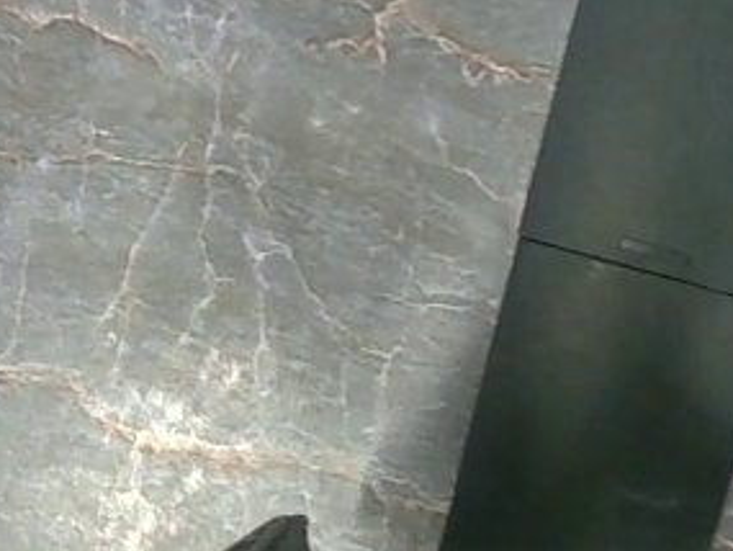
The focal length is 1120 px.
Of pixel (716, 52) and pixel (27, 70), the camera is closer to pixel (716, 52).
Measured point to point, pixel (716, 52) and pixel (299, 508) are 0.089 m apart.
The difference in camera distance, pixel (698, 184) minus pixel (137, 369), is -0.027 m.
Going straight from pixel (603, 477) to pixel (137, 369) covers 0.071 m.
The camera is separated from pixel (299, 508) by 0.171 m.
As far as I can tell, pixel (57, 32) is 0.174 m from the camera.
